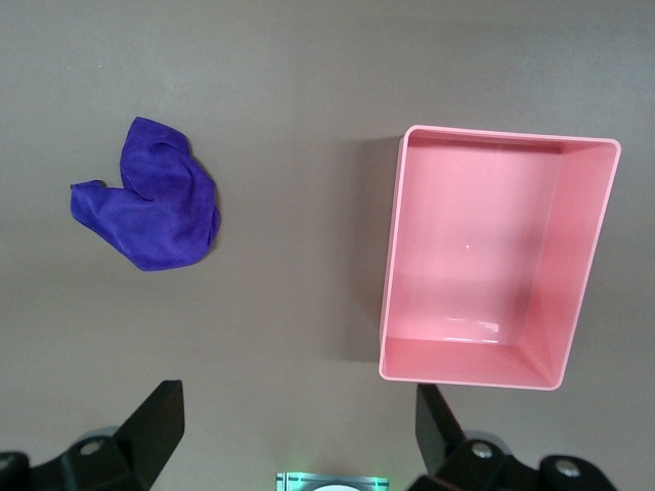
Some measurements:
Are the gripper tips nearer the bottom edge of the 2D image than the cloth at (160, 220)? Yes
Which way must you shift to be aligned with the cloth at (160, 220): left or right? Left
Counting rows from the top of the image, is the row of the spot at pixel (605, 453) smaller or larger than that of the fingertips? Larger
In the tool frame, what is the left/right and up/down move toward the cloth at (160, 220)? Left by 21.4 centimeters / up by 5.3 centimeters
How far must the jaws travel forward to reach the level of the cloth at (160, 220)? ~37.9 centimeters
